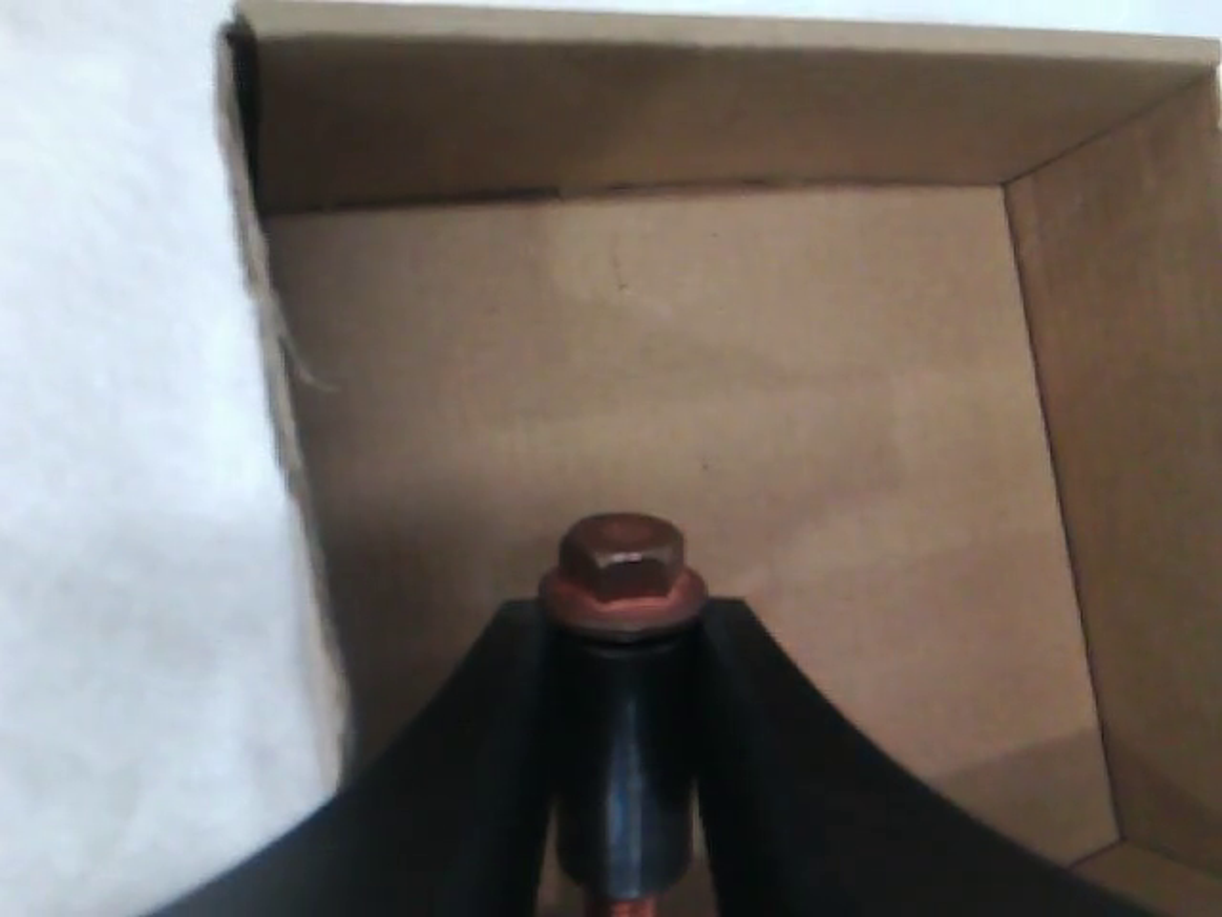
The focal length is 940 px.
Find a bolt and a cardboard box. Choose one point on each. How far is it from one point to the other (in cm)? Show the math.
Bolt: pixel (621, 583), depth ≈ 10.3 cm
Cardboard box: pixel (854, 300), depth ≈ 17.7 cm
Gap in the image plane ≈ 6.0 cm
Depth gap = 17.7 − 10.3 = 7.4 cm
Straight-line distance = √(gap in the image plane² + depth gap²) = √(6.0² + 7.4²) = 9.5 cm
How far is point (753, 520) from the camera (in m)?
0.163
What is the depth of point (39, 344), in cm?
12.6
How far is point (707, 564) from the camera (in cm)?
15.8
